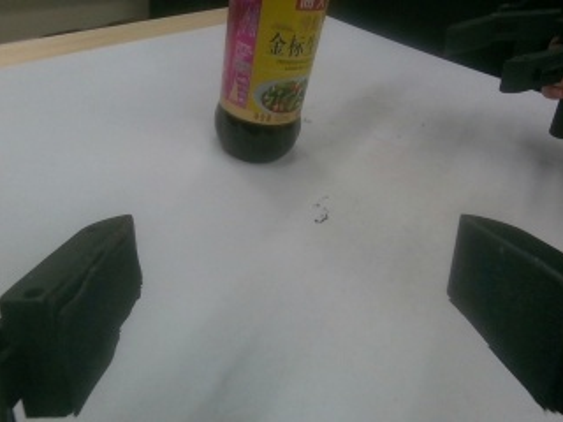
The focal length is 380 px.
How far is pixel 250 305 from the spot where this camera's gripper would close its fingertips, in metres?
0.093

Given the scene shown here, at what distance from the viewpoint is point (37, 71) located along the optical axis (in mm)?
329

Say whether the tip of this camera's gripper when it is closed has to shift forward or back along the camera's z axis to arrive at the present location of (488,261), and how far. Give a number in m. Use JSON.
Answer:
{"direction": "back", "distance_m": 0.030}

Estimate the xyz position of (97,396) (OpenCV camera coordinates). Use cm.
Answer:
(-7.4, 7.5, 14.9)

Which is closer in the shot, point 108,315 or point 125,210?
point 108,315

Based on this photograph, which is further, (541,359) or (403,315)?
(403,315)

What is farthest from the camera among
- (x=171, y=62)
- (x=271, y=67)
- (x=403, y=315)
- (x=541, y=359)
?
(x=171, y=62)

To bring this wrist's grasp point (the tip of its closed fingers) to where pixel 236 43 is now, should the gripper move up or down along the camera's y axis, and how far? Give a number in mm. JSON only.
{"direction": "up", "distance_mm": 111}

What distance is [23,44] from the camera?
15.81 inches

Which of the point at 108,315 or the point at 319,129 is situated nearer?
the point at 108,315

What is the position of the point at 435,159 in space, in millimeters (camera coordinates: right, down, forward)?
(136, -46, 347)

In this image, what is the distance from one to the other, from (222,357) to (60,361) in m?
0.122

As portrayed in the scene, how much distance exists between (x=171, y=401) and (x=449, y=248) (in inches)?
7.70

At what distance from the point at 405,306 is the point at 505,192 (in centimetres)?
17.6

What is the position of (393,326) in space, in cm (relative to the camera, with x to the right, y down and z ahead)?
(5.8, 6.0, 20.4)

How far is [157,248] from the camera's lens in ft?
0.690

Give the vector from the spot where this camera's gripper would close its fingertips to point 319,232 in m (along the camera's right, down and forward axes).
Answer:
(0.022, 0.006, 0.132)

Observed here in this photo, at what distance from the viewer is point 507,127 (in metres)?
0.431

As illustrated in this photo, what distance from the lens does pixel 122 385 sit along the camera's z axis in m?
0.154

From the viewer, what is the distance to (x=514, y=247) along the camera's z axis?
79 mm

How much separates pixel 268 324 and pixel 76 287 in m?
0.137

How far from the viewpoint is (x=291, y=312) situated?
7.78 inches

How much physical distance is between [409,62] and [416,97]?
11.8 cm

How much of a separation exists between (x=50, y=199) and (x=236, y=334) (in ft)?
0.463

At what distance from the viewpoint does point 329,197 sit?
0.276 meters

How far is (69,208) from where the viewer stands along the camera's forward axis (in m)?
0.220

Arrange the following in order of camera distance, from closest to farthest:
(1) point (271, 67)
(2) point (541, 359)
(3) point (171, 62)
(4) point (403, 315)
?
(2) point (541, 359)
(4) point (403, 315)
(1) point (271, 67)
(3) point (171, 62)
